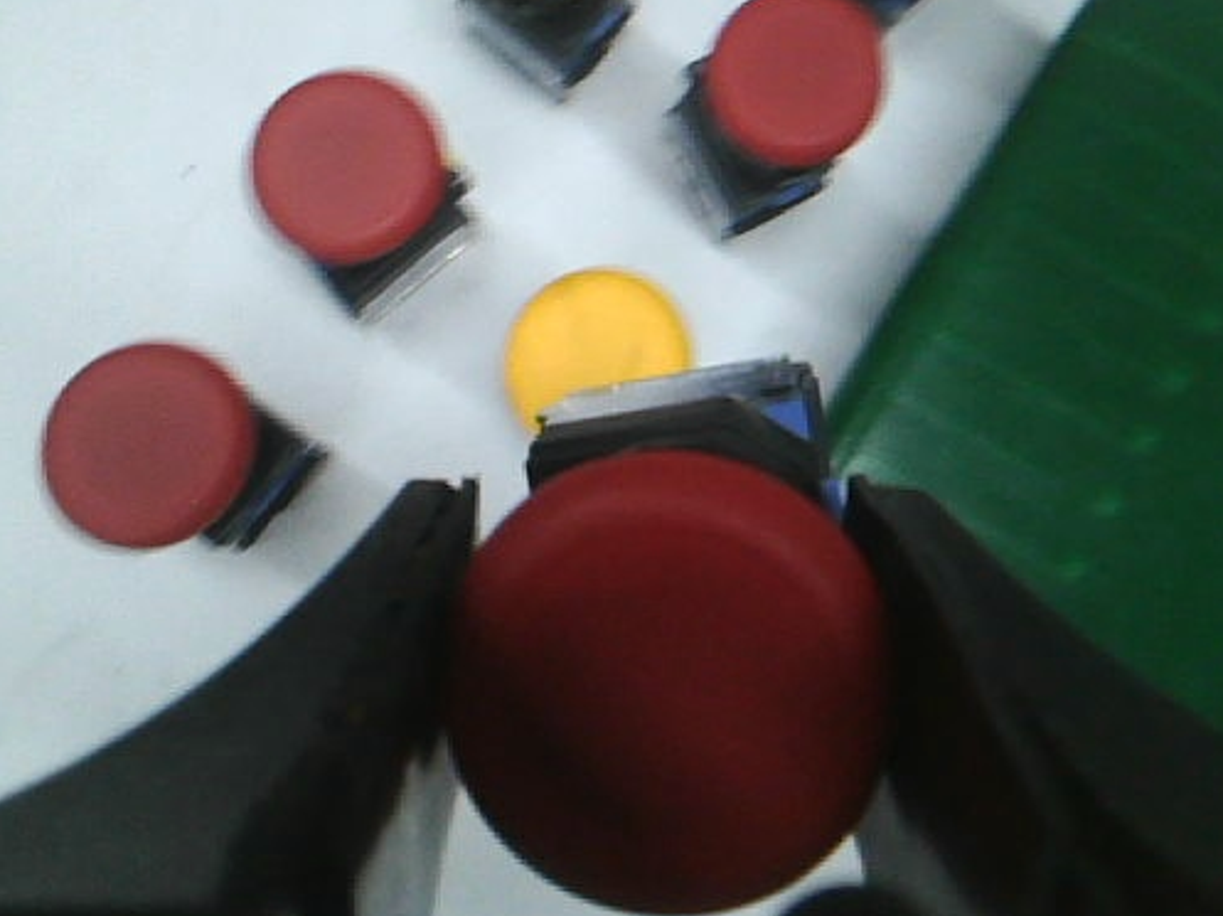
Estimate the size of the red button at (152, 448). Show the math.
Real size ~ 3.7 cm
Opposite edges: (78, 374), (219, 515)
Size in pixels = sqrt((219 - 78)**2 + (515 - 374)**2) = 199 px
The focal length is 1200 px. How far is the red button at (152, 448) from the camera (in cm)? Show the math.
Depth = focal length * real size / size in pixels = 1200 * 3.7 / 199 = 22.3 cm
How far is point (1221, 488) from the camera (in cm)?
25.6
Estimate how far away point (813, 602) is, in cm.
9.9
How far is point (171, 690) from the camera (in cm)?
29.3
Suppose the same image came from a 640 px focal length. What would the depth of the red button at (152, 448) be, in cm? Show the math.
Depth = focal length * real size / size in pixels = 640 * 3.7 / 199 = 11.9 cm
